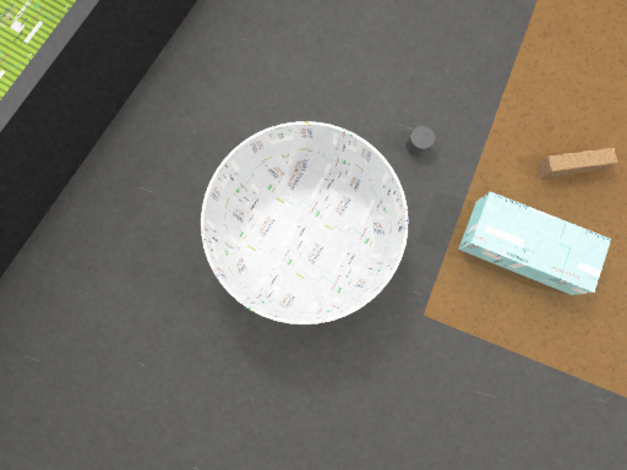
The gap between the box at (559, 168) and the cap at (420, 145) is 13.1 cm.
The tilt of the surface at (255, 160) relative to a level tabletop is 80°.
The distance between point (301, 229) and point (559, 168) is 30.5 cm.
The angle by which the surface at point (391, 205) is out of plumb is 8°.
